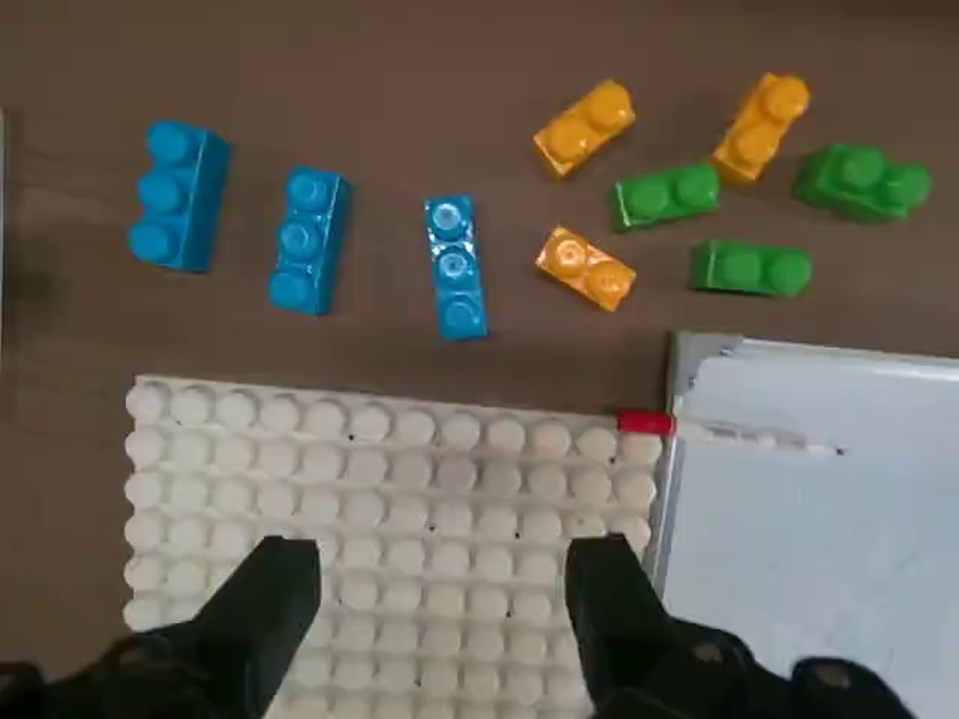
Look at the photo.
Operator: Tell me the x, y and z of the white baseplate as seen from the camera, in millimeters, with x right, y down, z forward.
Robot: [-30, 102, 410]
